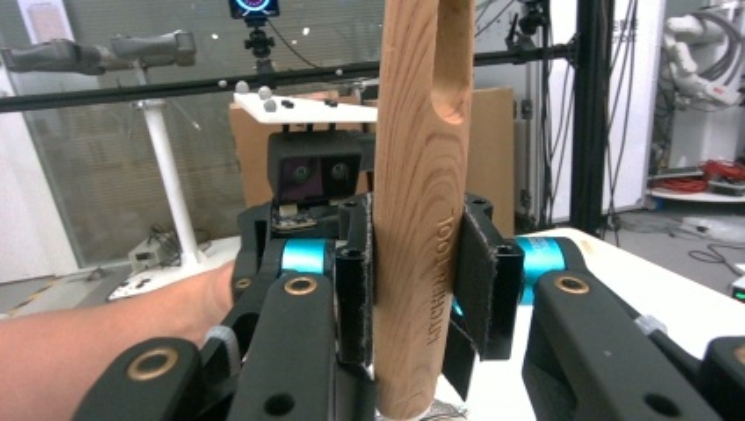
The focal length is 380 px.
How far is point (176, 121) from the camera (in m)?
2.270
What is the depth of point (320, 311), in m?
0.061
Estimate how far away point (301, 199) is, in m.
0.195
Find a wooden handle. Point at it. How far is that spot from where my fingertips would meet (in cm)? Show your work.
Where the fingertips would meet: pixel (403, 238), depth ≈ 11.2 cm
Wooden handle: pixel (427, 35), depth ≈ 7.6 cm
Ahead = object depth - fingertip depth = 7.6 - 11.2 = -3.6 cm
Right of the fingertips ≈ 0.2 cm
Down from the fingertips ≈ -4.3 cm
Straight-line distance = √(ahead² + right² + down²) = √((-3.6)² + 0.2² + (-4.3)²) = 5.6 cm
